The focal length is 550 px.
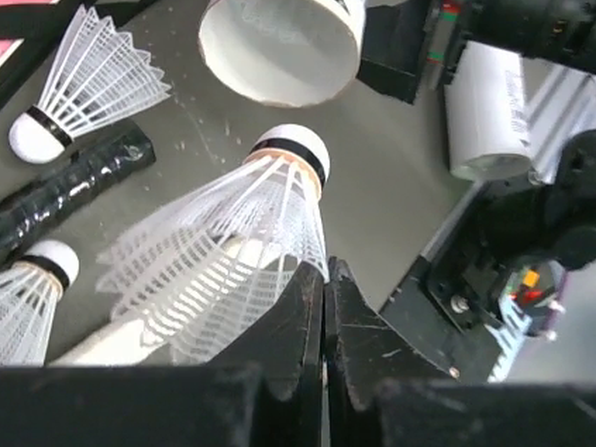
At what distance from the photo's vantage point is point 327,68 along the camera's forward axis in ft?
0.798

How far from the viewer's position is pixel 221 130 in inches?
14.19

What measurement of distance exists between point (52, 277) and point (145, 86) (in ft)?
0.350

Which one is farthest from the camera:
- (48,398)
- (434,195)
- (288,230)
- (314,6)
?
(434,195)

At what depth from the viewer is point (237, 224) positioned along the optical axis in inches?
5.65

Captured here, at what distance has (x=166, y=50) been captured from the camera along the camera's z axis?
13.80 inches

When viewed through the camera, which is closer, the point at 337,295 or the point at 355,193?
the point at 337,295

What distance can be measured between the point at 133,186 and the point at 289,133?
177mm

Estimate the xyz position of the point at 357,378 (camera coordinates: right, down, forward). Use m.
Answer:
(0.008, 0.020, 0.072)

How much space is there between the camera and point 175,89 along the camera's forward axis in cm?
34.8

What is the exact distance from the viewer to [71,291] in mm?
293

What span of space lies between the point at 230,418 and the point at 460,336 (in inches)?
16.80

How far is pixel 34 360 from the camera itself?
0.240 meters

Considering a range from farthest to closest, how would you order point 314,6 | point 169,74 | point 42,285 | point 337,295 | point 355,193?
point 355,193
point 169,74
point 42,285
point 314,6
point 337,295

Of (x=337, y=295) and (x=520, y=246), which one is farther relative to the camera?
(x=520, y=246)

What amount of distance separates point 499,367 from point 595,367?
14.5cm

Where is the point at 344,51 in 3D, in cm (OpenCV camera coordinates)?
(2.0, -7.4, 23.5)

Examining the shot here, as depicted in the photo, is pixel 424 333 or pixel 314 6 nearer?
pixel 314 6

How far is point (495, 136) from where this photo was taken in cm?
42.9

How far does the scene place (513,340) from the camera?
18.52 inches

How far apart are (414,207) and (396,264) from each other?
5.3 cm

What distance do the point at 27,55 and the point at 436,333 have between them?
13.03 inches

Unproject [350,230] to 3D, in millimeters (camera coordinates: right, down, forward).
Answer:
(38, 5, 402)
